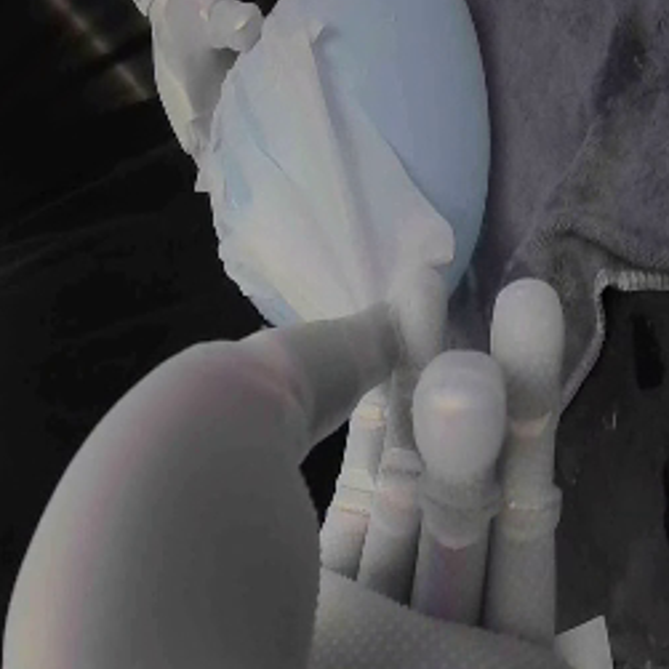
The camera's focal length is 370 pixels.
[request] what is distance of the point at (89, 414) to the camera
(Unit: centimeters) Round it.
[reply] Approximately 77 cm
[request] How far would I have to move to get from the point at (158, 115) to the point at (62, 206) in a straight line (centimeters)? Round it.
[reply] Approximately 48 cm
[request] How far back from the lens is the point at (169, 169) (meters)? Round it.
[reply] Approximately 1.15 m
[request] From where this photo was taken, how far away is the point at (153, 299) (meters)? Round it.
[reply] Approximately 0.92 m
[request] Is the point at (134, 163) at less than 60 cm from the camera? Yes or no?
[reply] No
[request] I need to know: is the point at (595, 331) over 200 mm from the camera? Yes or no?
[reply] No
